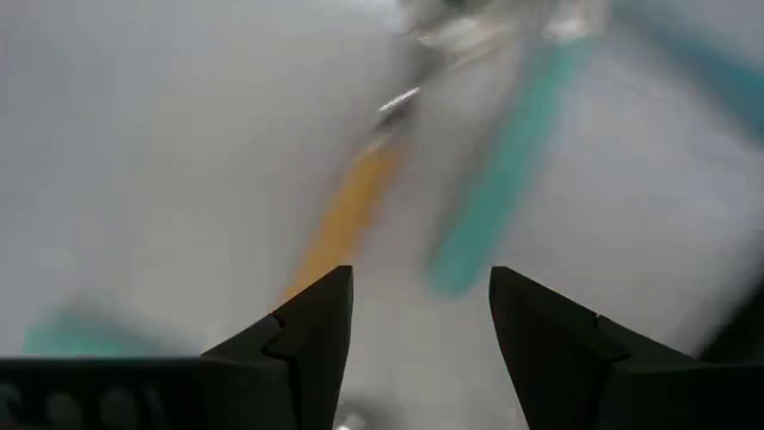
When the teal handle at (507, 155) and the orange handle at (344, 215) are slid together sideways, which edge of the orange handle at (344, 215) makes contact, left or right?
right

If the orange handle at (344, 215) and the teal handle at (507, 155) swapped places, on which side of the orange handle at (344, 215) would the teal handle at (507, 155) then be in the image, left or right?
left

